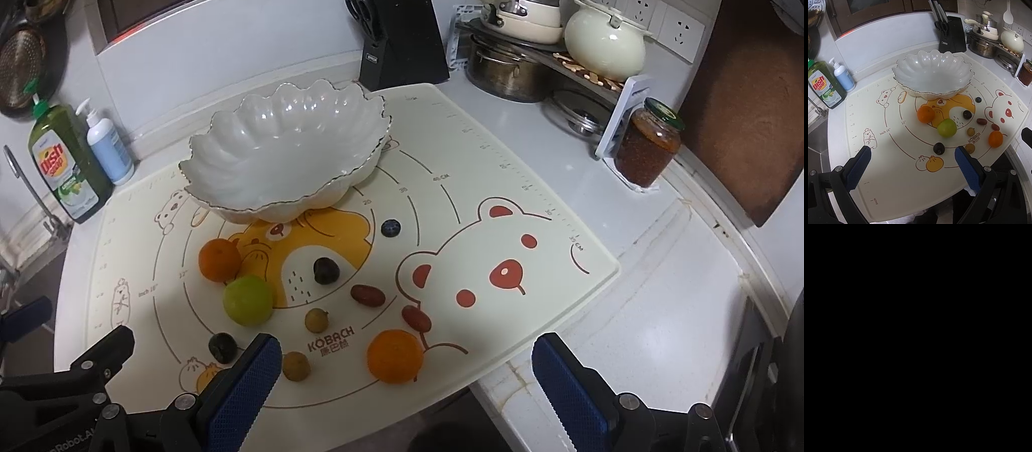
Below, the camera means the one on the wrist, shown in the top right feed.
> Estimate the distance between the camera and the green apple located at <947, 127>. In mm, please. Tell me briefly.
Depth: 234 mm.
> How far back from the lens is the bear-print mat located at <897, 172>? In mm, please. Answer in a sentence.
It's 219 mm away.
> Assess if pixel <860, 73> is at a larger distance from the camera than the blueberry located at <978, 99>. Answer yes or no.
yes
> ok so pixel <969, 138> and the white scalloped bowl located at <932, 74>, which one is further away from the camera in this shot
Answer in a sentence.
That would be the white scalloped bowl located at <932, 74>.
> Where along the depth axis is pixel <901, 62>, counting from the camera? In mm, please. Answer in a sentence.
Its depth is about 385 mm.
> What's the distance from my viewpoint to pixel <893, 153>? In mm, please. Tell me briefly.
Depth: 248 mm.
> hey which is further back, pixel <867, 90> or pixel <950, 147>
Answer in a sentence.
Pixel <867, 90> is further.
